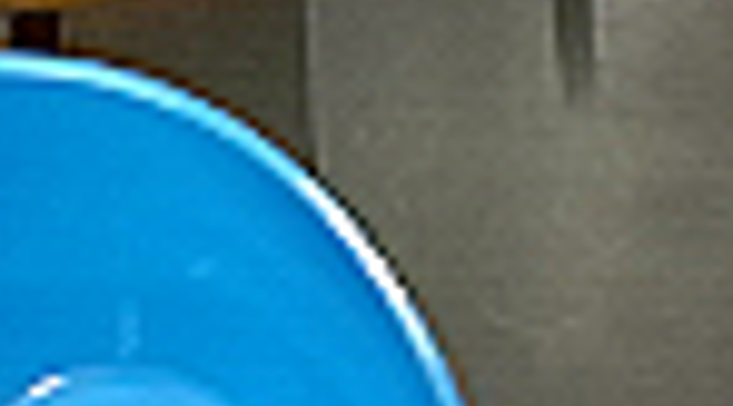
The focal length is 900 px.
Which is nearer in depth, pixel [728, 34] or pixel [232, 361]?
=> pixel [232, 361]
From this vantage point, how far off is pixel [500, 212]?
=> 423 millimeters
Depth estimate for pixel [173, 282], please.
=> 169 millimeters
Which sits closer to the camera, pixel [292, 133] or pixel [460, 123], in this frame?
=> pixel [460, 123]
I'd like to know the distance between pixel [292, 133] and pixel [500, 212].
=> 140 millimeters
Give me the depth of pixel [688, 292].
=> 390 millimeters
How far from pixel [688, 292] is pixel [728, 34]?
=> 117 millimeters
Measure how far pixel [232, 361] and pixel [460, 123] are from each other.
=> 286 millimeters
